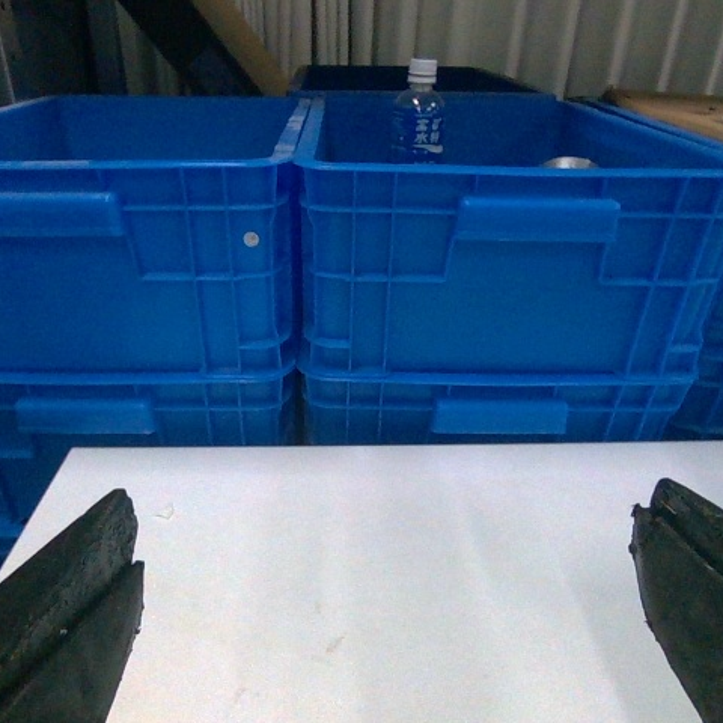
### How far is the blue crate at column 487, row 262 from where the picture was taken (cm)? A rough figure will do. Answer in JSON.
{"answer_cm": 42}

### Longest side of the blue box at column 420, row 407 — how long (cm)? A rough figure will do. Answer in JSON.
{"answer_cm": 30}

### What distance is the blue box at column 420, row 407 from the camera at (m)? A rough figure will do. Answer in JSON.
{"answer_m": 0.48}

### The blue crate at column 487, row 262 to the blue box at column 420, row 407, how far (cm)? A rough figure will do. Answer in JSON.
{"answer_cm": 12}

